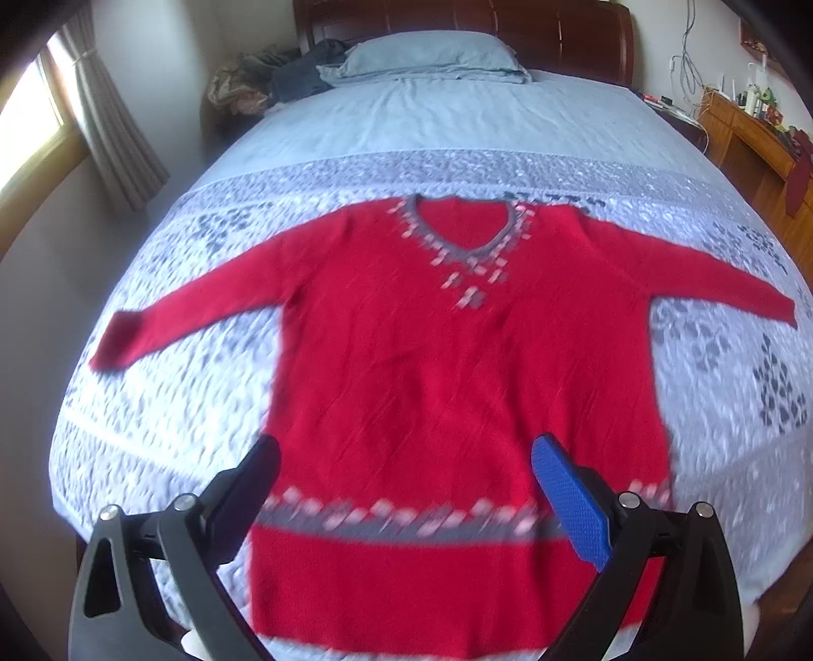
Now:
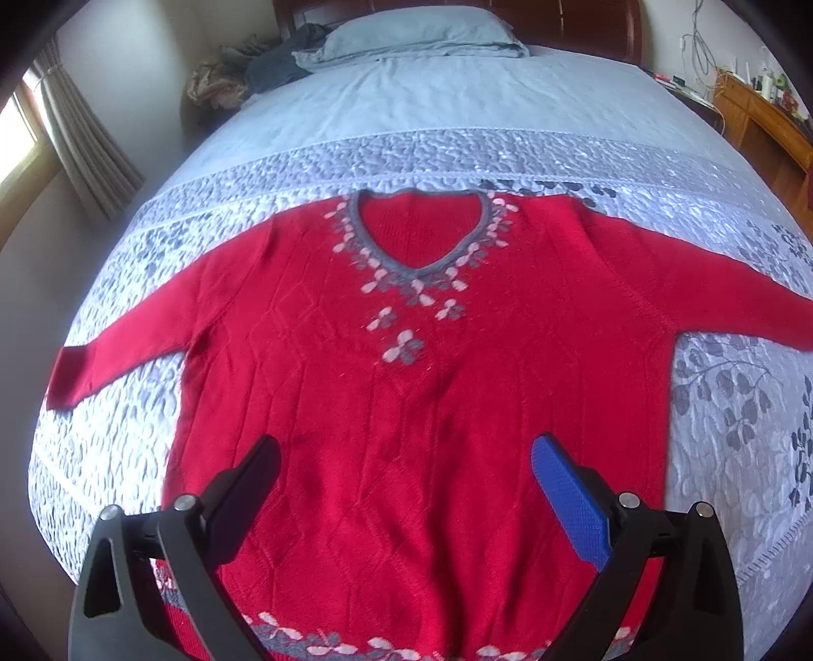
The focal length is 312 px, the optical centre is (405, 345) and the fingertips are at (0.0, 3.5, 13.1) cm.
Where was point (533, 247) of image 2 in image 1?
[548, 239]
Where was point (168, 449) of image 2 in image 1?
[268, 381]
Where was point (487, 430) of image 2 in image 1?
[534, 347]
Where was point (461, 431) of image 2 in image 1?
[517, 347]
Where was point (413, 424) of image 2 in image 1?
[487, 343]
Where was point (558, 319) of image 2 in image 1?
[570, 283]
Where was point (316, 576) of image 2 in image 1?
[425, 458]
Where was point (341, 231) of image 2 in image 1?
[405, 222]
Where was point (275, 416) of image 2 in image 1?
[380, 343]
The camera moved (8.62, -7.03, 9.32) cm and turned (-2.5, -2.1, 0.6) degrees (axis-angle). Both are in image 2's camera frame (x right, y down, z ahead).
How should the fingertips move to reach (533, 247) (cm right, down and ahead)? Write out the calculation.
Match in image 1: (548, 239)
Lens distortion: too large to triangulate
Estimated depth ~ 27.7 cm
Right of the camera ~ 12.6 cm
Down from the camera ~ -9.7 cm
Offset = (right, down, depth) - fingertips = (12.6, -9.7, 27.7) - (0.0, 3.5, 13.1) = (12.6, -13.2, 14.6) cm
Would closing now pinch that exact spot? no
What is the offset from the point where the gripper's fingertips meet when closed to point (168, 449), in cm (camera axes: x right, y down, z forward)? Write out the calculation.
Match in image 1: (268, 381)
Lens distortion: too large to triangulate
Estimated depth ~ 21.5 cm
Right of the camera ~ -21.9 cm
Down from the camera ~ 9.6 cm
Offset = (right, down, depth) - fingertips = (-21.9, 9.6, 21.5) - (0.0, 3.5, 13.1) = (-21.9, 6.1, 8.4) cm
Would closing now pinch that exact spot? no
